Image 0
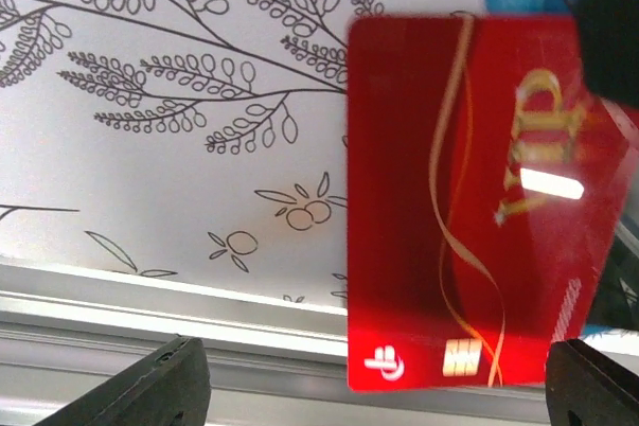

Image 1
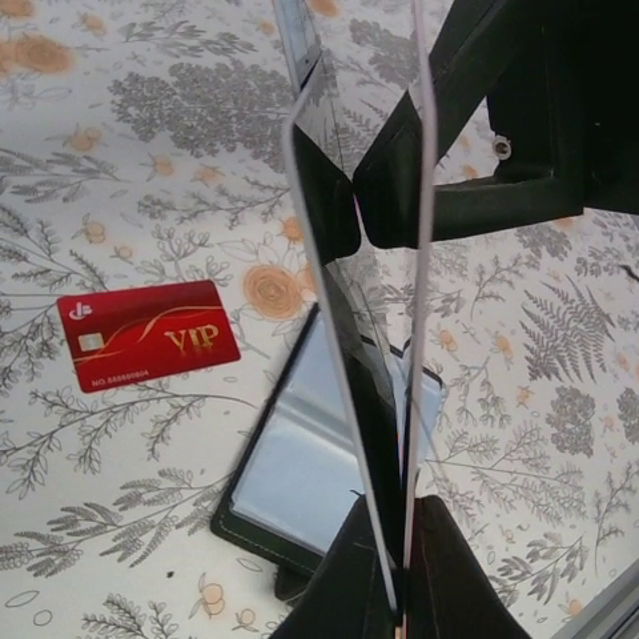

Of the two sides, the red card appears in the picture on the left.
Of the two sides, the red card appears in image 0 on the right.
